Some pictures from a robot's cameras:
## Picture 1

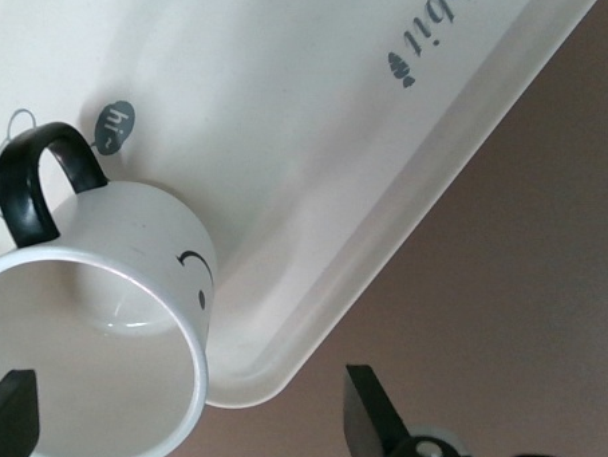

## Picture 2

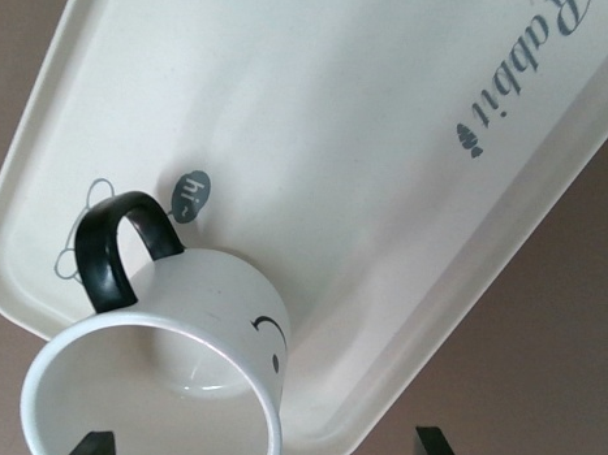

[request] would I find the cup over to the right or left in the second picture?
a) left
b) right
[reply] a)
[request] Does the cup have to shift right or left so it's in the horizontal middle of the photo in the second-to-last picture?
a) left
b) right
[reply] b)
